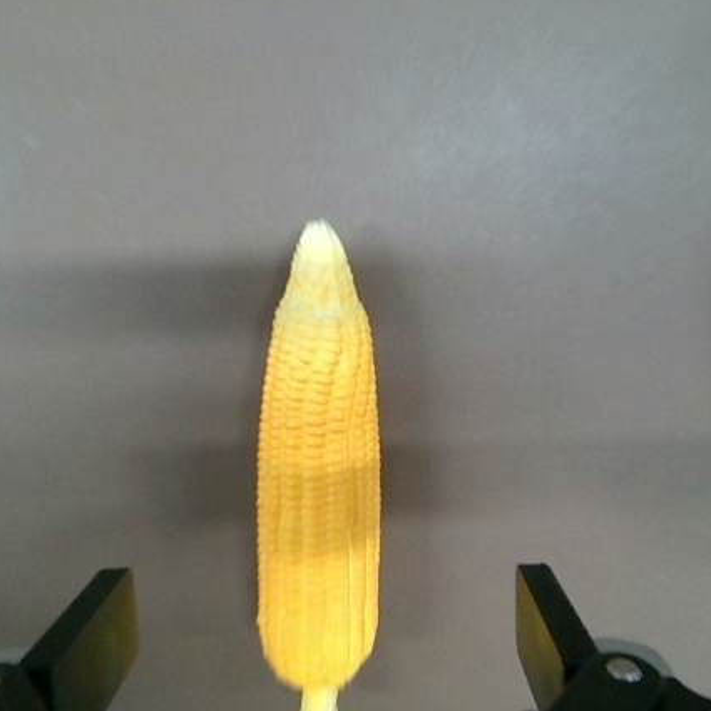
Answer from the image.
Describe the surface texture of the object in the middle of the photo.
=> Rows of small bumps
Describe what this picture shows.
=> A yellow ear of corn lies on a plain greyish surface, with two black gripper jaws at the bottom corners.
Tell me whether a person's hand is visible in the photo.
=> No, there isn't one.
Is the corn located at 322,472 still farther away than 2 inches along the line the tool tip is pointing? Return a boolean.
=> true
